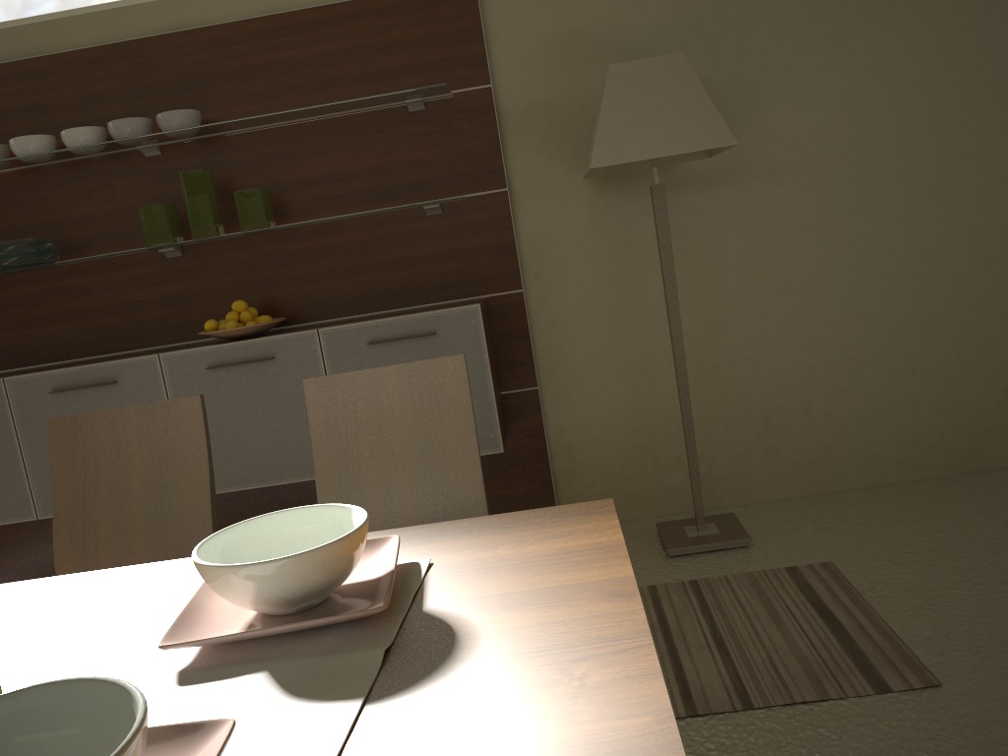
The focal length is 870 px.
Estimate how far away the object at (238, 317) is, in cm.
340.9
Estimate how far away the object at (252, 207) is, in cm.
339.1
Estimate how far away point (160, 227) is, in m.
3.349
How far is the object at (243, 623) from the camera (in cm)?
118.3
